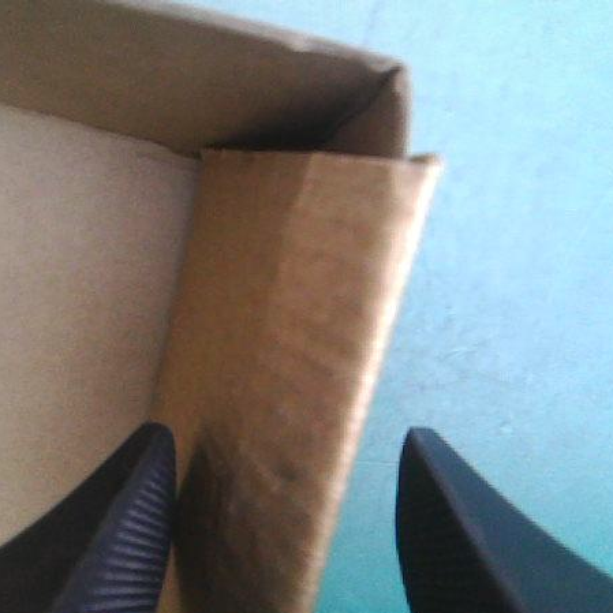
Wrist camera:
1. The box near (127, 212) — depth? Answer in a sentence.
The camera sees the box near (127, 212) at a depth of 17.5 centimeters.
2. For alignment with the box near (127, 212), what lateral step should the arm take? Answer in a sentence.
Centering the tool tip on the box near (127, 212) calls for a sideways translation of 4.1 centimeters to the left.
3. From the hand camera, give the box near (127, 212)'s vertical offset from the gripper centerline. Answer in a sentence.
In the gripper frame, the box near (127, 212)'s up/down displacement from the approach line is 3.2 centimeters up.
